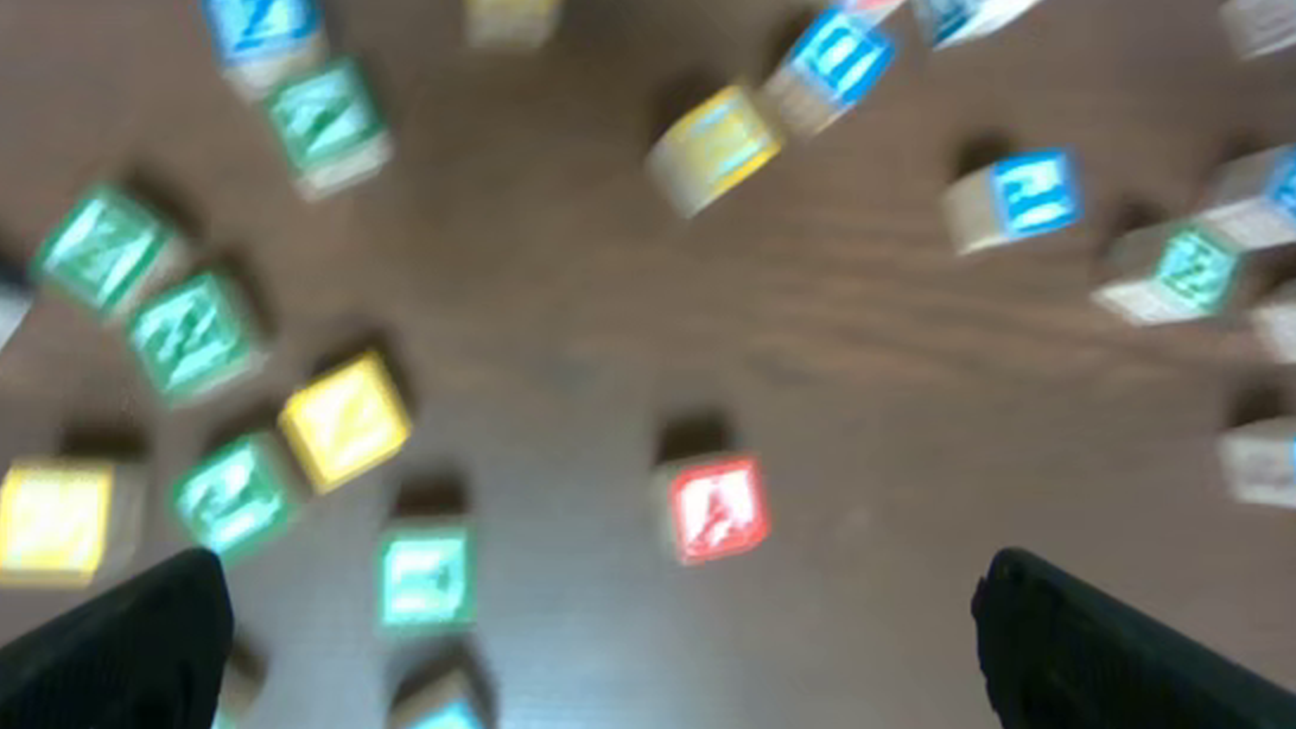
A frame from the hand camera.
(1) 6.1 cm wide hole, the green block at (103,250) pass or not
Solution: yes
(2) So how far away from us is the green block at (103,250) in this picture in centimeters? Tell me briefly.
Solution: About 24.1 cm from the camera.
